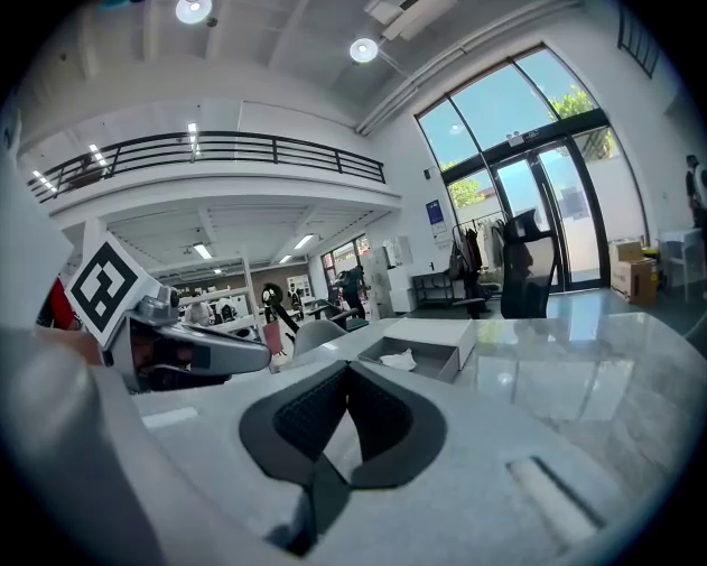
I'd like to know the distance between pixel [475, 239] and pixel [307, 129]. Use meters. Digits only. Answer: 3.958
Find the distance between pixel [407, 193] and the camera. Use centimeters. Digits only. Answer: 346.7
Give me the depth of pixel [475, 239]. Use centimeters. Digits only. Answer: 250.7
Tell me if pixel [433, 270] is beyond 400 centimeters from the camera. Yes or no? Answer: no
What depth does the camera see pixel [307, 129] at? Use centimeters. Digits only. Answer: 273.6
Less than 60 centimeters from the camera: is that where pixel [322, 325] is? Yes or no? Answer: no
